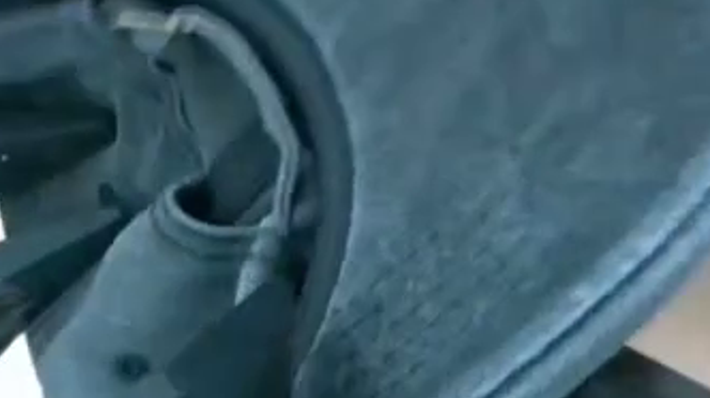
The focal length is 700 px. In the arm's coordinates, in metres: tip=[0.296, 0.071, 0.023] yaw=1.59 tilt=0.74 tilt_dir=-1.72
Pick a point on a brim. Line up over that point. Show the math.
Brim: at (548, 138)
Where the gripper would land: (402, 320)
Error right in the picture: about 0.019 m
Error up in the picture: about 0.030 m
Picture right, in the arm's axes = (cos(yaw), sin(yaw)) = (cos(1.59), sin(1.59)) = (-0.019, 1.000)
Picture up, in the arm's axes = (-sin(yaw), cos(yaw)) = (-1.000, -0.019)
Move = error right * picture right + error up * picture up = 0.019 * (-0.019, 1.000) + 0.030 * (-1.000, -0.019) = (-0.030, 0.018) m
New position = tip + move = (0.296, 0.071) + (-0.030, 0.018) = (0.266, 0.089) m
Length of the move = sqrt((-0.030)^2 + 0.018^2) = 0.035 m
Lined up before the move (within 0.02 m)? 0.035 >= 0.02, so no
